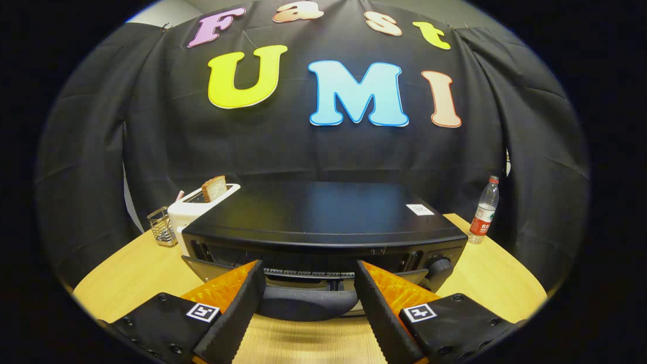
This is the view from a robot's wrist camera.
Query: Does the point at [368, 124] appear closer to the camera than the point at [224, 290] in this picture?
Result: no
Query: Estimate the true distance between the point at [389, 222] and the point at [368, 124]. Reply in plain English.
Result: Straight-line distance, the point at [389, 222] to the point at [368, 124]: 21 inches.
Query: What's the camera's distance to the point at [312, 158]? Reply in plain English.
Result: By my estimate, the point at [312, 158] is 26 inches from the camera.
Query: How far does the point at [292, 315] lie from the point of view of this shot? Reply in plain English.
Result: Looking through the camera, the point at [292, 315] is about 5 inches away.
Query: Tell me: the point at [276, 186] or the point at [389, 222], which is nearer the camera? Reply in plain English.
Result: Comparing how far the point at [276, 186] and the point at [389, 222] are from the camera, the nearer is the point at [389, 222].
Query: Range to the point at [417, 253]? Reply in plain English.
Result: Seen from the camera, the point at [417, 253] lies at a depth of 6 inches.
